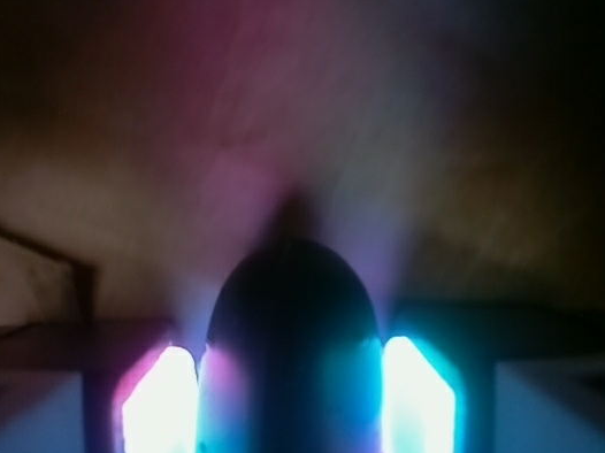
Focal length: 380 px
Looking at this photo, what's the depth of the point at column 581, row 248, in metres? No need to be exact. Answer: About 0.07 m.
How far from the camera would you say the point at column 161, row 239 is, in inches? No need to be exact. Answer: I'd say 2 in.
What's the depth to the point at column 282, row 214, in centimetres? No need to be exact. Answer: Close to 6 cm.
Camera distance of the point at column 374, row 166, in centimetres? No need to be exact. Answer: About 6 cm from the camera.
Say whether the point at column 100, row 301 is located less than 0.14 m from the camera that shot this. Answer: Yes
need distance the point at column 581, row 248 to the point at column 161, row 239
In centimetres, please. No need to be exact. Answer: It's about 7 cm.
